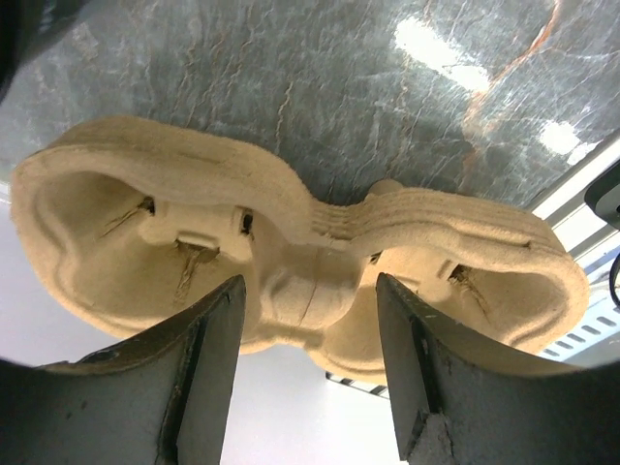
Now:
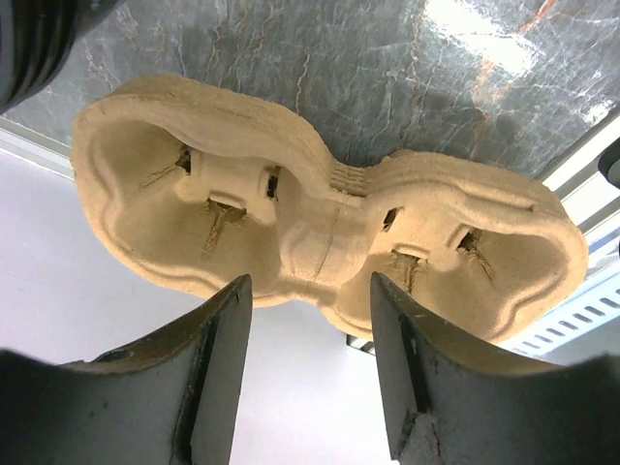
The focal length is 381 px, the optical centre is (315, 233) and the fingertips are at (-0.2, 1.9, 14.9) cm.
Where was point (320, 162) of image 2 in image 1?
[298, 205]
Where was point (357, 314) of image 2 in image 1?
[348, 353]
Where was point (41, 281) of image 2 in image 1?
out of view
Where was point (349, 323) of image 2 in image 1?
[338, 364]
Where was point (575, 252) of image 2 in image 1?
[576, 289]
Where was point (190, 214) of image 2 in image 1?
[158, 258]
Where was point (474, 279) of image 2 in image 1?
[467, 311]
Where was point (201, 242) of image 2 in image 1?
[172, 289]
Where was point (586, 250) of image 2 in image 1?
[587, 287]
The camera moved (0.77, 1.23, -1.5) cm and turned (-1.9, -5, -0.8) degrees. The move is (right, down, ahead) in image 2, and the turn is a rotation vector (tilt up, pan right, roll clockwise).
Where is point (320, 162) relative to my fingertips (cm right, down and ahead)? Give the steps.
Match in image 1: (298, 205)
Lens distortion: small
Without the rotation = (298, 205) rotated by (1.9, 5, 0.8) degrees = (332, 192)
Disparity in y = 192 − 162 = 30 px
Pixels from centre = 192 − 233 = -41 px
Depth = (focal length × move down − pixels from centre × move ahead) ÷ disparity = (381 × 1.23 − (-41) × (-1.5)) ÷ 30 = (468.63 − 61.5) ÷ 30 = 407.13 ÷ 30 = 13.6 cm
Right of the camera = (x − centre x) × depth ÷ focal length = (320 − 315) × 13.6 ÷ 381 = 0.2 cm
Down from the camera = (y − centre y) × depth ÷ focal length = (162 − 233) × 13.6 ÷ 381 = -2.5 cm
From the fingertips = (right, down, depth) − fingertips = (0.2, -2.5, 13.6) − (-0.2, 1.9, 14.9) = (0.4, -4.4, -1.3) cm
Between the fingers? no
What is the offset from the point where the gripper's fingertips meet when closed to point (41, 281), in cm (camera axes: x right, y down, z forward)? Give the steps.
Match in image 1: out of view, so can't triangulate
Depth by eye ≈ 23.8 cm
Right of the camera ≈ -17.4 cm
Down from the camera ≈ 3.0 cm
From the fingertips = (right, down, depth) − fingertips = (-17.4, 3.0, 23.8) − (-0.2, 1.9, 14.9) = (-17.2, 1.1, 8.9) cm
Between the fingers? no
